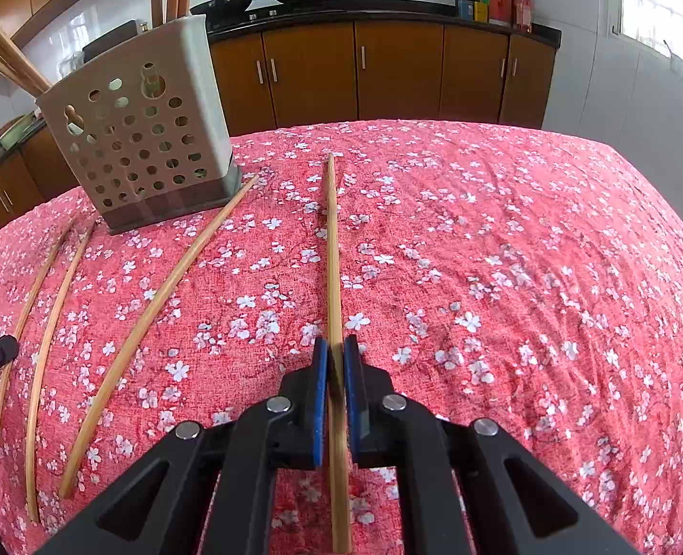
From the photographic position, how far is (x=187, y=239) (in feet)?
0.608

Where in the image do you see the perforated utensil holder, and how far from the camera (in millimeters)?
(145, 153), 159 millimeters

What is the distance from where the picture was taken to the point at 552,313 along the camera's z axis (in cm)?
13.3

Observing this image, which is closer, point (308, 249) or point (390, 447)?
point (390, 447)

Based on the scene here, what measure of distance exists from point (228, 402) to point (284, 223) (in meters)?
0.118

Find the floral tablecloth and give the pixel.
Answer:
(504,273)

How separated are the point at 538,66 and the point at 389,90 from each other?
2.978ft

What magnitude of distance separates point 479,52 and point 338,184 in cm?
143.0

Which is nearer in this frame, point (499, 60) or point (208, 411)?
point (208, 411)

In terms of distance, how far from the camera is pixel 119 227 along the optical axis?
19.8cm

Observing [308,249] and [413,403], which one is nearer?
[413,403]

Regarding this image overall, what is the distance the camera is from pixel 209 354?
13.1 centimetres

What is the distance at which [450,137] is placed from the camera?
0.272 m

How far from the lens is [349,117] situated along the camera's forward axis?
123.2 centimetres

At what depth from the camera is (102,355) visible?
12.8cm

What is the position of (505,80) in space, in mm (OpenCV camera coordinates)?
(861, -1015, 1108)

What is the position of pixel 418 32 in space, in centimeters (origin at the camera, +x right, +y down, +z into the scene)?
(34.0, -105.8, 92.1)

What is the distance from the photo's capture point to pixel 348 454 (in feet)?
0.332

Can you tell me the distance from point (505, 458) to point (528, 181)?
0.249m
